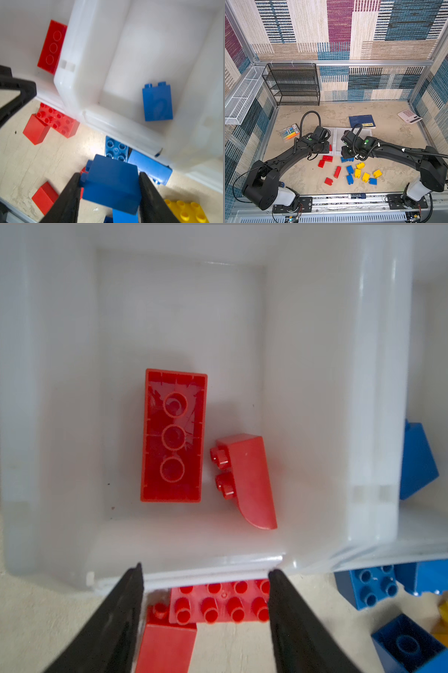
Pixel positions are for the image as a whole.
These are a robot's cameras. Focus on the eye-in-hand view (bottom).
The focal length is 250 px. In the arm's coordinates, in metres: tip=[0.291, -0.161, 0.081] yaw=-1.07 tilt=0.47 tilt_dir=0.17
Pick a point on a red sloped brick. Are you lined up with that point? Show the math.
Red sloped brick: pixel (249, 481)
Spot straight below the gripper: (195, 555)
Error right in the picture ≈ 0.029 m
Error up in the picture ≈ 0.031 m
Picture right, in the arm's axes = (cos(yaw), sin(yaw)) = (cos(-1.07), sin(-1.07)) = (0.480, -0.877)
Picture up, in the arm's axes = (-sin(yaw), cos(yaw)) = (0.877, 0.480)
Move = error right × picture right + error up × picture up = 0.029 × (0.480, -0.877) + 0.031 × (0.877, 0.480) = (0.041, -0.011) m
Goal = tip + move = (0.291, -0.161) + (0.041, -0.011) = (0.332, -0.172) m
Distance to move = √(0.041² + (-0.011)²) = 0.042 m
Lined up (within 0.02 m)? 0.042 ≥ 0.02, so no
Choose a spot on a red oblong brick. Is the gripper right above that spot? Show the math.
Red oblong brick: pixel (172, 436)
Spot straight below the gripper: (195, 555)
Error right in the picture ≈ -0.010 m
Error up in the picture ≈ 0.053 m
Picture right, in the arm's axes = (cos(yaw), sin(yaw)) = (cos(-1.07), sin(-1.07)) = (0.480, -0.877)
Picture up, in the arm's axes = (-sin(yaw), cos(yaw)) = (0.877, 0.480)
Move = error right × picture right + error up × picture up = -0.010 × (0.480, -0.877) + 0.053 × (0.877, 0.480) = (0.042, 0.034) m
Goal = tip + move = (0.291, -0.161) + (0.042, 0.034) = (0.333, -0.127) m
Distance to move = √(0.042² + 0.034²) = 0.054 m
Lined up (within 0.02 m)? 0.054 ≥ 0.02, so no
